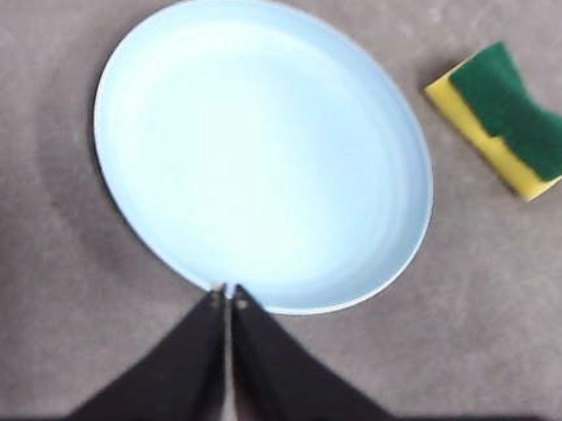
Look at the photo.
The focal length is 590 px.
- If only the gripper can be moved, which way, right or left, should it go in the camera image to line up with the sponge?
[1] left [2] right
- 2
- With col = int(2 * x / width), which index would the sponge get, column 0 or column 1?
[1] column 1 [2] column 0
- 1
